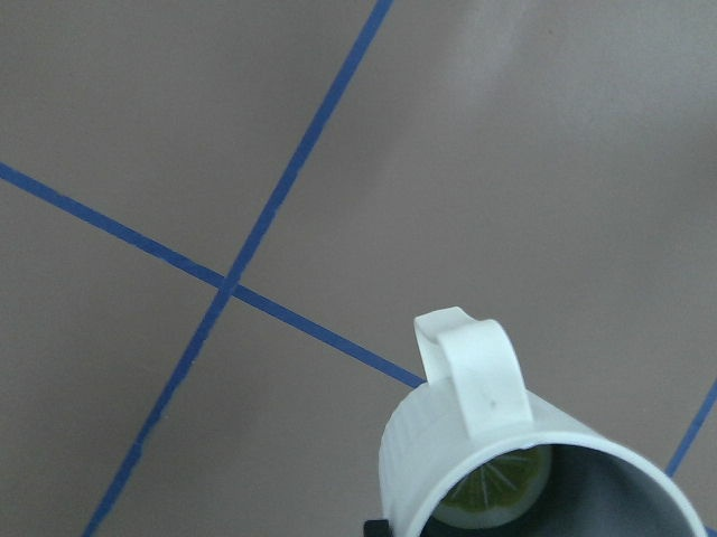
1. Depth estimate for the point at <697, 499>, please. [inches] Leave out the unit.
17.7
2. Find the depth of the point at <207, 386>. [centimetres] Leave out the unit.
39.1
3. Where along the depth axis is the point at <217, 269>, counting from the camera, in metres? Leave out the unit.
0.384
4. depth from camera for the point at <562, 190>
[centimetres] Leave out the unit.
40.8
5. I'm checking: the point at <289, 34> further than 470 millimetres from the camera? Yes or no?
no
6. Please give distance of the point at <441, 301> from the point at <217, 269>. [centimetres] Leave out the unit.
17.2
